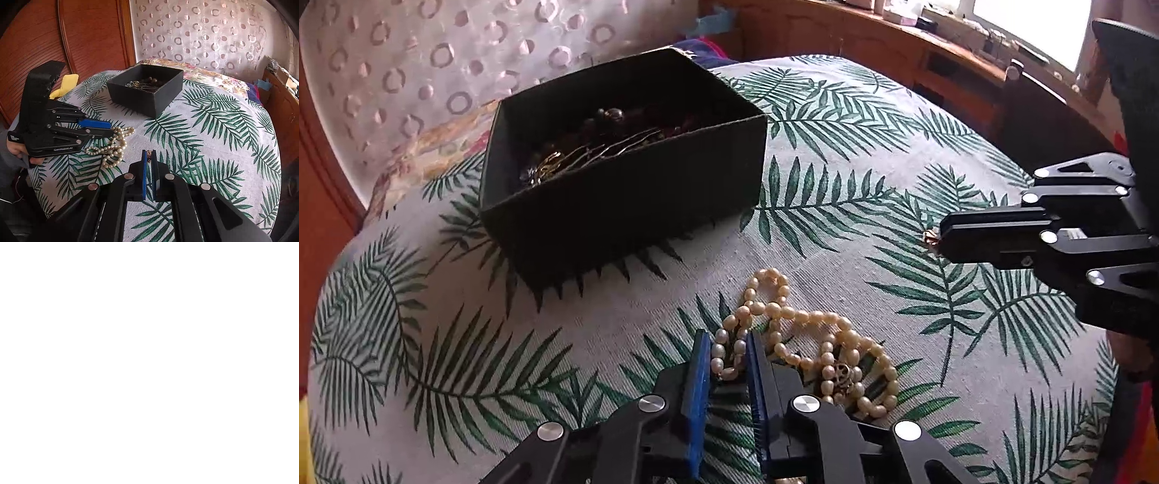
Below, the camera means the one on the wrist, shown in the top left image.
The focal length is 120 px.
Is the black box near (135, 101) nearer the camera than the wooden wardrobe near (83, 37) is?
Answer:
Yep.
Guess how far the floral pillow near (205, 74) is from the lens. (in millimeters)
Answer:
Approx. 1051 mm.
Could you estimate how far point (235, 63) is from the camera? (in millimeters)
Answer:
Approx. 1287 mm.
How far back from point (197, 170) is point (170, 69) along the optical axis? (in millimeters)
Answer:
Approx. 112 mm.
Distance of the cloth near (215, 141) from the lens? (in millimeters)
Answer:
Approx. 169 mm.
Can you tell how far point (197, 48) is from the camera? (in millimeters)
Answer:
Approx. 1488 mm.
